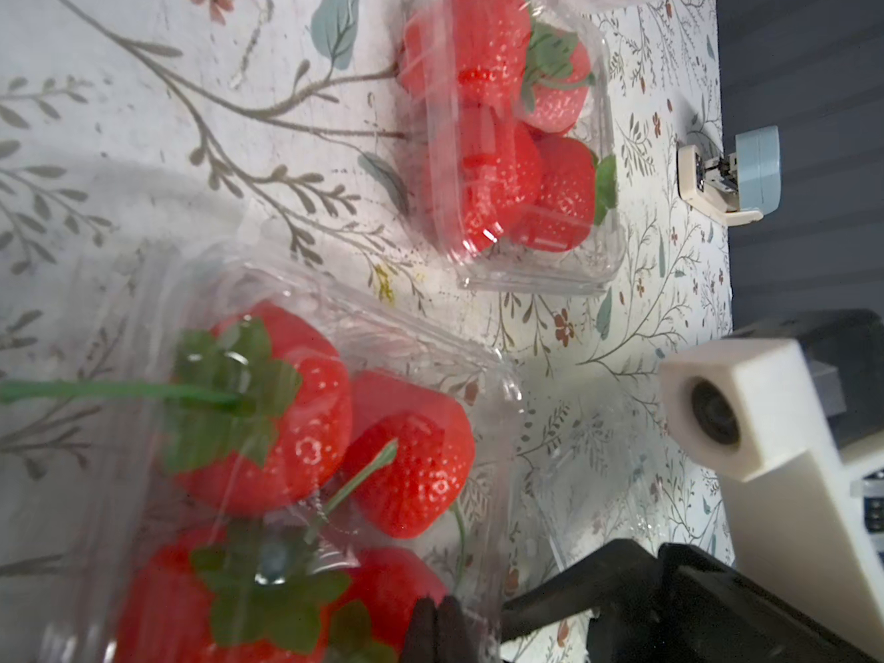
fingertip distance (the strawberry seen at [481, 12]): 14.9 cm
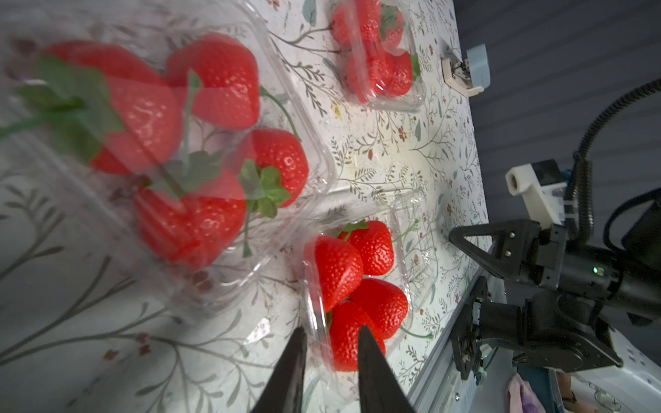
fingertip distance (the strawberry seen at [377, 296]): 7.3 cm
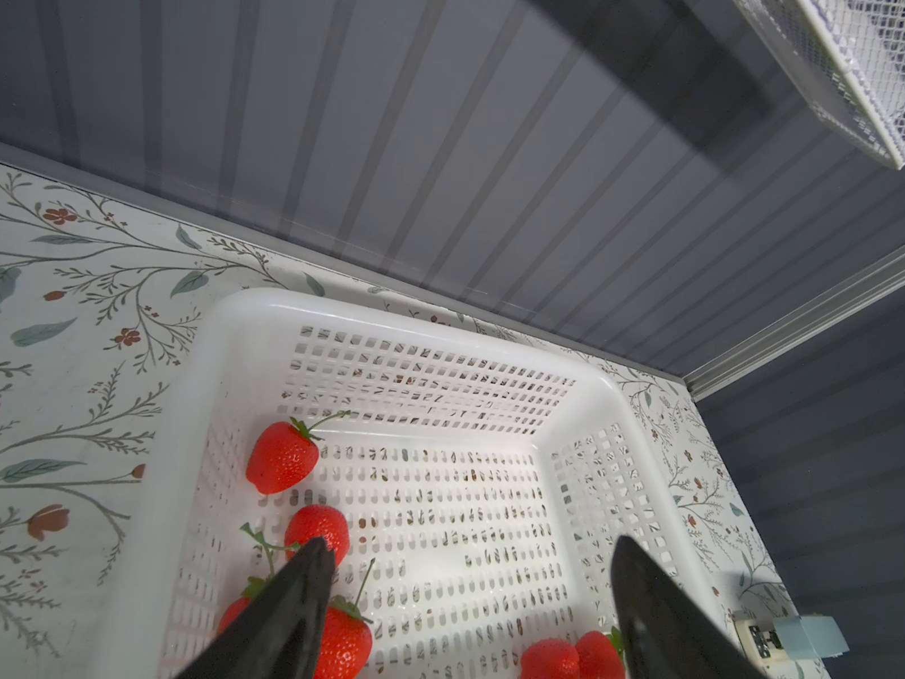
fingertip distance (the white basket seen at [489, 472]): 27.9 cm
